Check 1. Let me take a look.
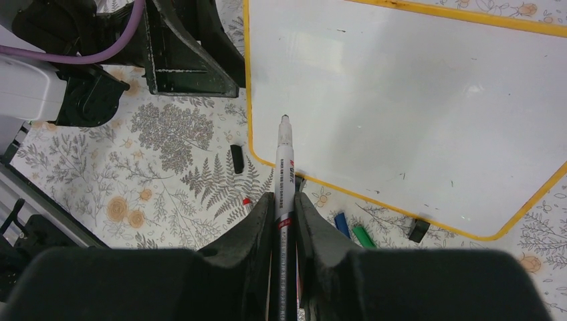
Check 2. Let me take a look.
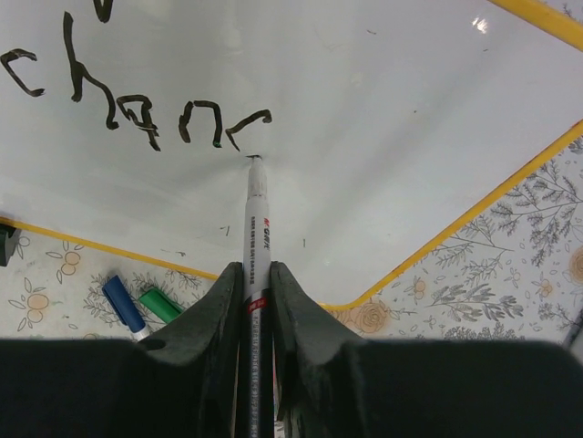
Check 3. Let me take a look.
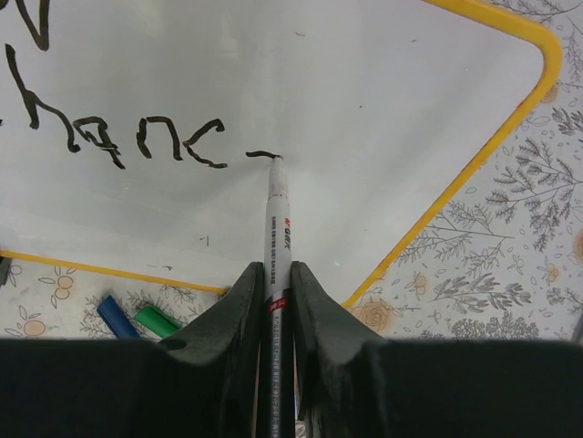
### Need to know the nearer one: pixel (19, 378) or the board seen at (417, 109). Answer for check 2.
Should be pixel (19, 378).

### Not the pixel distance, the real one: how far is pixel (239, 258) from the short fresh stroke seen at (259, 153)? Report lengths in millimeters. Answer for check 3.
Around 85 mm, point to point.

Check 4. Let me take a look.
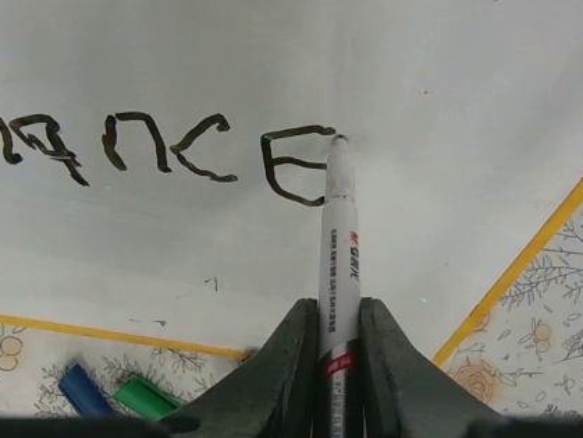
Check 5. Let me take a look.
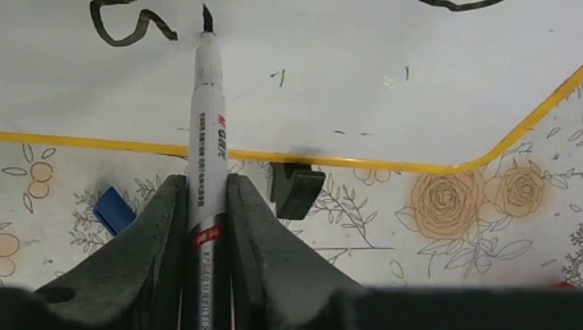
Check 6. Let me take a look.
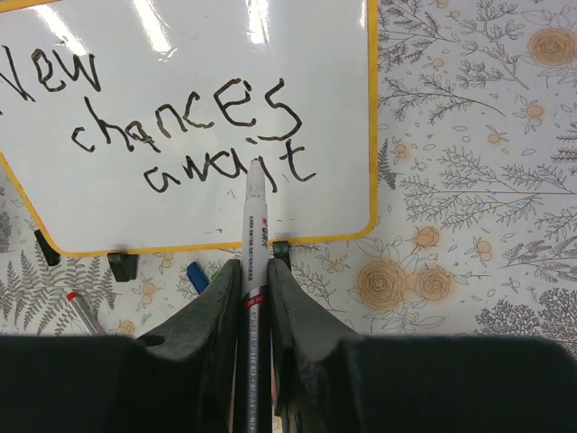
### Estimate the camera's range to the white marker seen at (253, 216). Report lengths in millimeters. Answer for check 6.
Looks like 153 mm.

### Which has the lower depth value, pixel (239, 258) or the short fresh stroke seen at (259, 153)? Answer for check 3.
Should be the short fresh stroke seen at (259, 153).

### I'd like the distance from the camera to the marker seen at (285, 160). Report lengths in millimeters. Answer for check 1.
About 152 mm.

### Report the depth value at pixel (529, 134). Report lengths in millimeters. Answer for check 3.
Pixel (529, 134) sits about 367 mm away.

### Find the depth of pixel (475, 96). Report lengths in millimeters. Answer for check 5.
Roughly 227 mm.

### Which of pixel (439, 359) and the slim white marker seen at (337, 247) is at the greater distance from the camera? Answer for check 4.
Probably pixel (439, 359).

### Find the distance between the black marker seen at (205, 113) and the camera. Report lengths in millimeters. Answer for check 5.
I'd estimate 152 mm.

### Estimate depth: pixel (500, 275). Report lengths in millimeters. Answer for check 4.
The depth is 229 mm.

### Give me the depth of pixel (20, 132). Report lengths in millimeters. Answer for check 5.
That's 215 mm.

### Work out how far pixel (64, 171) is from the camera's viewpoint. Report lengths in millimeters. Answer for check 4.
Around 200 mm.

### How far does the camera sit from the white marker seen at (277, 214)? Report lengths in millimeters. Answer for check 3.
That's 152 mm.

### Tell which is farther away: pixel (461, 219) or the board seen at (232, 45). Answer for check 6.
It's pixel (461, 219).

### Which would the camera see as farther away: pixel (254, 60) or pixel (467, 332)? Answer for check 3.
Pixel (467, 332) is the farther one.

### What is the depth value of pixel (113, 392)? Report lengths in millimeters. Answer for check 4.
Somewhere near 297 mm.

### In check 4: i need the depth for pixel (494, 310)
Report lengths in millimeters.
It's 328 mm away.

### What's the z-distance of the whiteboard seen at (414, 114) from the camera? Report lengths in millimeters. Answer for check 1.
257 mm from the camera.

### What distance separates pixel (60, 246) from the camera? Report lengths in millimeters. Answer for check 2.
Estimated at 252 mm.

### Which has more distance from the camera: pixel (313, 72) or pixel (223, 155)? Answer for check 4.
Pixel (223, 155) is farther.

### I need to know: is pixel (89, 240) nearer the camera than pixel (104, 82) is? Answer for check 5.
nope

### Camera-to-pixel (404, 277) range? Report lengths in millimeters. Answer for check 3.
338 mm, roughly.

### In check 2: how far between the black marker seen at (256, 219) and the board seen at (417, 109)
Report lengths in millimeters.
Close to 79 mm.

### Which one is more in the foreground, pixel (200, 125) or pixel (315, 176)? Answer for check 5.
That would be pixel (200, 125).

